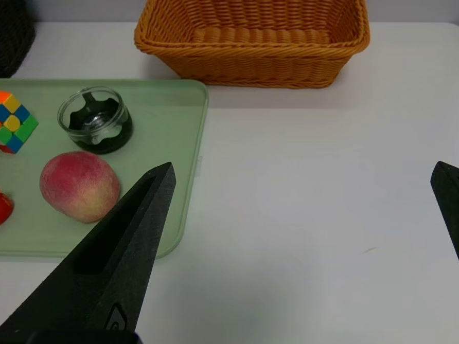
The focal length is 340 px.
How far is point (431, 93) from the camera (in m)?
0.470
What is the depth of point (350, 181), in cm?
39.5
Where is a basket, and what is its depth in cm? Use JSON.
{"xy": [278, 30], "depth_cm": 54.2}
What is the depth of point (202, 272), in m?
0.339
